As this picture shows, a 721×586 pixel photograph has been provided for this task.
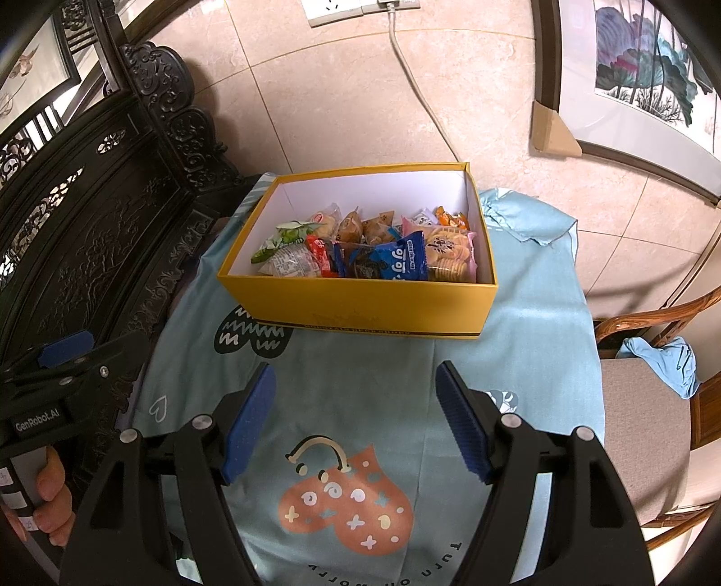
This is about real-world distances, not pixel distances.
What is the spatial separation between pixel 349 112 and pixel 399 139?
0.101 meters

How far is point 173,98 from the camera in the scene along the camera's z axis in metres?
0.318

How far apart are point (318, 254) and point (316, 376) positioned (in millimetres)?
163

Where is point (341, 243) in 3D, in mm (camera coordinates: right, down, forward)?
(-20, -65, 341)

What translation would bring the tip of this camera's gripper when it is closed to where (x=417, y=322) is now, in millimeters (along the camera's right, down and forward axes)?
(70, -5, 192)

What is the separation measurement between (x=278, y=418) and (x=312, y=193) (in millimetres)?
370

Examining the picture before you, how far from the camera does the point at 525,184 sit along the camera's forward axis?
445mm

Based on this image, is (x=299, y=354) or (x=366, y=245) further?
(x=299, y=354)

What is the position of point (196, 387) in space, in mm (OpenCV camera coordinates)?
(-261, 148, 377)

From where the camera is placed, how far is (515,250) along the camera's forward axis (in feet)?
1.313

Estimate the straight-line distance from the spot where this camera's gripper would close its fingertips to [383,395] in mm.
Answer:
214

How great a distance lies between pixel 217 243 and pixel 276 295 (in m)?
0.257

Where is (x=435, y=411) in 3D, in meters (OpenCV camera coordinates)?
(0.091, 0.135, 0.297)

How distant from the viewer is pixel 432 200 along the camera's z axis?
0.432m

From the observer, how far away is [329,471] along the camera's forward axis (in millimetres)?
278

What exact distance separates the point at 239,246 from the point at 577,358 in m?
0.495

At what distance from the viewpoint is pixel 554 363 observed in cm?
28.6

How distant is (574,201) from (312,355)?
1.963ft

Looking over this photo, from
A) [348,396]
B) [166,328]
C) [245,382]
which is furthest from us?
[166,328]

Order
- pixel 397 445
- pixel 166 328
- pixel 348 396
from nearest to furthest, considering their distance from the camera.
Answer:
pixel 397 445 < pixel 348 396 < pixel 166 328

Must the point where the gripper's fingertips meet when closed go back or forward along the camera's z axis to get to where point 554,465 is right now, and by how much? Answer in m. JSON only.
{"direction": "back", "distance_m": 0.073}

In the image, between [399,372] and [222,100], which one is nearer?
[399,372]

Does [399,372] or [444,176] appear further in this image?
[444,176]

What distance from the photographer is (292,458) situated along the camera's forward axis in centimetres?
29.5

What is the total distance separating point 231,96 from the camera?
396mm

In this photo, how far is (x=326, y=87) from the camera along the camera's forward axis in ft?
1.232

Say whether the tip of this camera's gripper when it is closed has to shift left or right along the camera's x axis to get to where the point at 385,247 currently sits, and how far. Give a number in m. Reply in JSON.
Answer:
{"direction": "right", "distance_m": 0.030}
